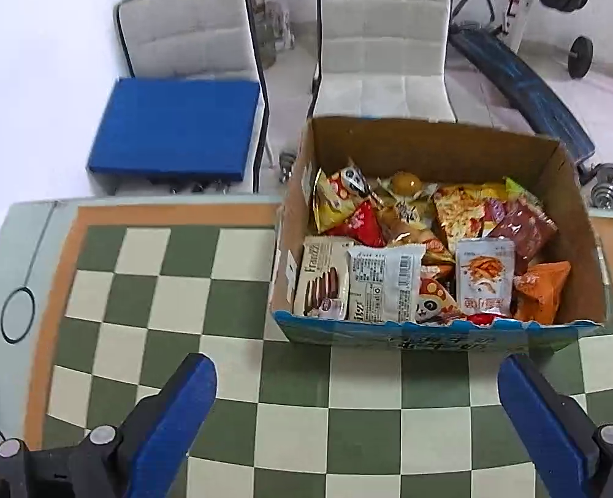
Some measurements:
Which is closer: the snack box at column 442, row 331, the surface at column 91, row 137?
It's the snack box at column 442, row 331.
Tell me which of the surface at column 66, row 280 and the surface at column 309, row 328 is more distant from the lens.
Farther: the surface at column 66, row 280
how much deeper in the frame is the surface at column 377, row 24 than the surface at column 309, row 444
Estimated 0.576 metres.
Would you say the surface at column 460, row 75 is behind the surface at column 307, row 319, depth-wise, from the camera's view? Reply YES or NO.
YES.
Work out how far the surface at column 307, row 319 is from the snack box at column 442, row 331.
roughly 0.118 metres
